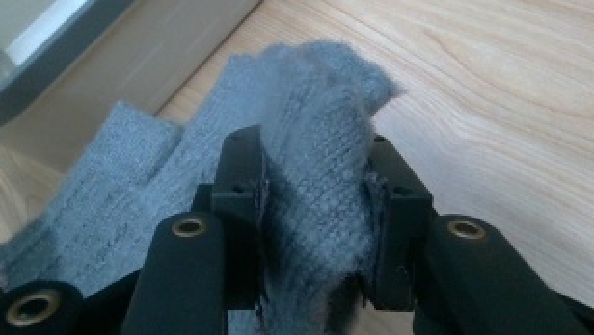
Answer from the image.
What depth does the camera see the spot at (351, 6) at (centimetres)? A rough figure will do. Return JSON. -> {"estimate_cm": 25}
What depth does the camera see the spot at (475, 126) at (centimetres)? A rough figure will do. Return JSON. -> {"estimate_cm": 21}
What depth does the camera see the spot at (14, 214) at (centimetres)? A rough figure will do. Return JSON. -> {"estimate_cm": 25}
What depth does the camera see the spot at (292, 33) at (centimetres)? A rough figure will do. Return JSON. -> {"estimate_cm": 26}
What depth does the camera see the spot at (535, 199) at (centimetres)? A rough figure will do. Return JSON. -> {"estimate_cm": 19}
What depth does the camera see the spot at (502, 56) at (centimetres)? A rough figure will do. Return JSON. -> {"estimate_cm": 22}
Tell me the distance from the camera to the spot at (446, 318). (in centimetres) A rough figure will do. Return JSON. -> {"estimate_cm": 6}
